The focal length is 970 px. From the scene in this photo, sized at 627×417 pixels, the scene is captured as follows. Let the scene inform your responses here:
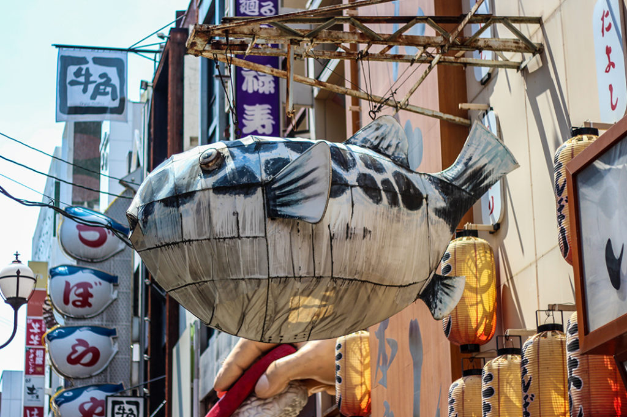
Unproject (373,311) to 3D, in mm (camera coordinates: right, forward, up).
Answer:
(440, 7098, -754)

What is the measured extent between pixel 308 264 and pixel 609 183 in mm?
2093

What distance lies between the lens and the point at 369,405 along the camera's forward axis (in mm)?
14922

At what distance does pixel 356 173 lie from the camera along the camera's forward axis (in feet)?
22.3

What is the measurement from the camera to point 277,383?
53.1ft

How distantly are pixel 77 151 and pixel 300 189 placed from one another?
162 feet

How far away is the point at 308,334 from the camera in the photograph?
283 inches

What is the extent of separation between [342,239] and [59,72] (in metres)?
23.1

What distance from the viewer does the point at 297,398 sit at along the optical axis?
1638cm

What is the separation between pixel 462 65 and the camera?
10891 mm

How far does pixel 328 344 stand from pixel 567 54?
23.7 feet

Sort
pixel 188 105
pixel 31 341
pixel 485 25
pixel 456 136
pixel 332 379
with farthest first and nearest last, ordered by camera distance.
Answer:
pixel 31 341 > pixel 188 105 > pixel 332 379 > pixel 456 136 > pixel 485 25

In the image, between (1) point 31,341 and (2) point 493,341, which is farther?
(1) point 31,341

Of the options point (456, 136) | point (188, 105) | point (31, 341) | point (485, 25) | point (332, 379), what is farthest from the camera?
point (31, 341)

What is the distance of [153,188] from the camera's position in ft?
22.8

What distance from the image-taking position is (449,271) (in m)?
10.9

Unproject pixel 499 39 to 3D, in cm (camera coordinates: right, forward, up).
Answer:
(199, 1045, 181)

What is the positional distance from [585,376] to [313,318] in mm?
2107

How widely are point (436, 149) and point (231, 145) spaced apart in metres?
6.44

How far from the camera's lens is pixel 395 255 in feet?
22.5

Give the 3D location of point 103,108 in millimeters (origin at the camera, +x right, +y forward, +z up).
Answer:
(-6226, 28828, 2973)

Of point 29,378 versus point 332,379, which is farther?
point 29,378

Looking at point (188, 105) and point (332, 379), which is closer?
point (332, 379)
